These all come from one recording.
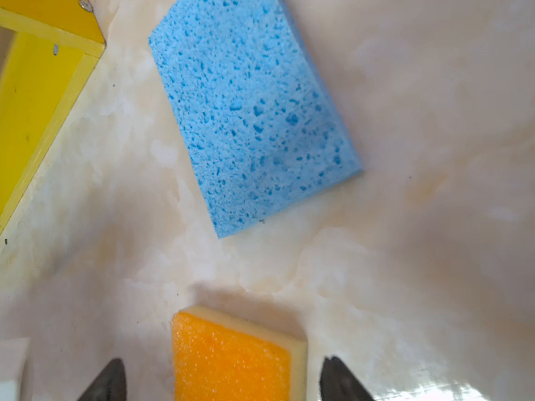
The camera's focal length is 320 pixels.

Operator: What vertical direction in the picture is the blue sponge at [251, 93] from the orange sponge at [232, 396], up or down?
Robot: up
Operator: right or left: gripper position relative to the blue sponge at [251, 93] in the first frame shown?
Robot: left
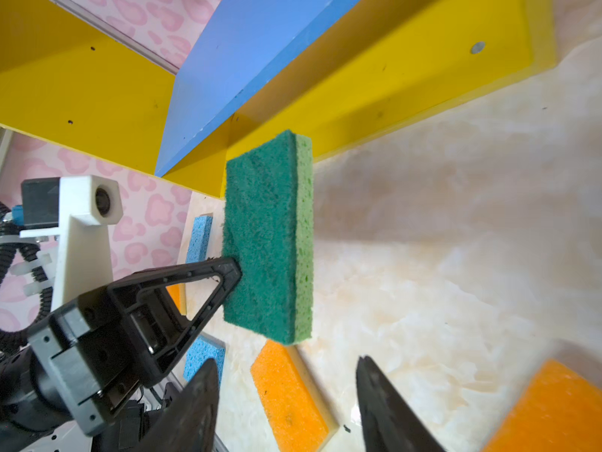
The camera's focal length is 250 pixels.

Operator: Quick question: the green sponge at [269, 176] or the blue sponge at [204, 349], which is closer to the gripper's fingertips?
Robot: green sponge
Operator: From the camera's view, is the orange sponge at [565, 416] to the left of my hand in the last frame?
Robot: No.
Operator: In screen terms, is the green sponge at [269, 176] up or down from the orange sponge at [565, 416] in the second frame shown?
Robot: up
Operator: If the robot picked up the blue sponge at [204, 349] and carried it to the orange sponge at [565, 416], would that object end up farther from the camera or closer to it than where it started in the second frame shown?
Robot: closer
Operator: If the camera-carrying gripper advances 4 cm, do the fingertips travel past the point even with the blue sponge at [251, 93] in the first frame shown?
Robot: No.
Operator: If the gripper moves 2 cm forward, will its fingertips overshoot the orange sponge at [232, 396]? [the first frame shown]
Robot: No.
